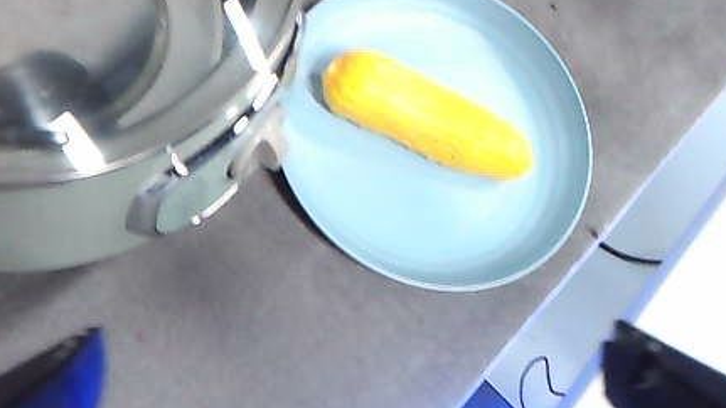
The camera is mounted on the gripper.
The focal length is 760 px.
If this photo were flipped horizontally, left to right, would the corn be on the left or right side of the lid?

Left

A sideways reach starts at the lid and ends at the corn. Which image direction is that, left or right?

Right

